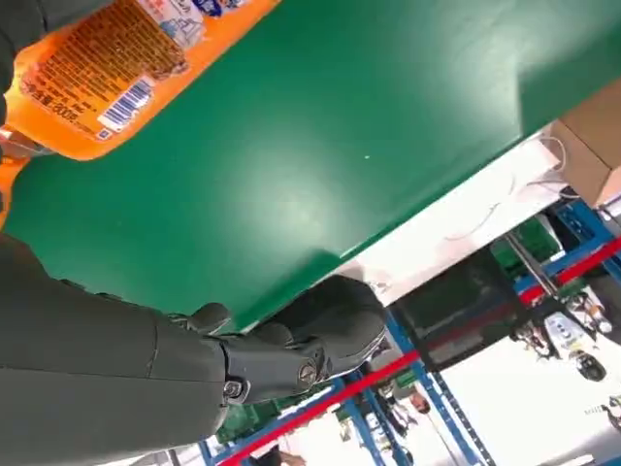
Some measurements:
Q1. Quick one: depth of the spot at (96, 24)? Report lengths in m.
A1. Roughly 0.165 m from the viewpoint.

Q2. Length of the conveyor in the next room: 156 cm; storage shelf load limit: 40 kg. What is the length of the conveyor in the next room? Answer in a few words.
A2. 156 cm

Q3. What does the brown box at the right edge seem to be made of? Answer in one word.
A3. Cardboard

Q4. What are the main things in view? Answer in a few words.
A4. Orange package, green tabletop, dark grey robot fingers, brown box, blue and red frames

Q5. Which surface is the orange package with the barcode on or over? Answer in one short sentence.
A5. The orange package is over the green tabletop.

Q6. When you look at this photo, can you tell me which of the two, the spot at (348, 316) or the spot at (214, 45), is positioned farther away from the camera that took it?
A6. The farther one is the spot at (348, 316).

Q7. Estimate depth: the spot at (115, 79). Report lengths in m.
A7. I'd estimate 0.183 m.

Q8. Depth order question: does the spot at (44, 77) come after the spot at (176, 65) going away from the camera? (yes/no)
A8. no

